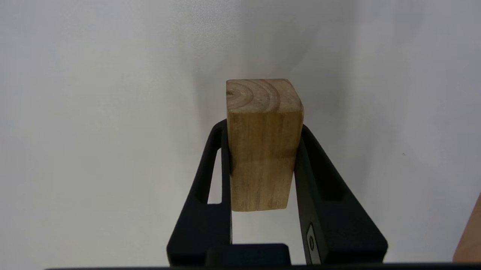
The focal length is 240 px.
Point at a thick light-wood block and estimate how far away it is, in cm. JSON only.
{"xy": [262, 150], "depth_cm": 10.1}
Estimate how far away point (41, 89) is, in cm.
14.6
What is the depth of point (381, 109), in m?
0.151
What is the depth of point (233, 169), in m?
0.106
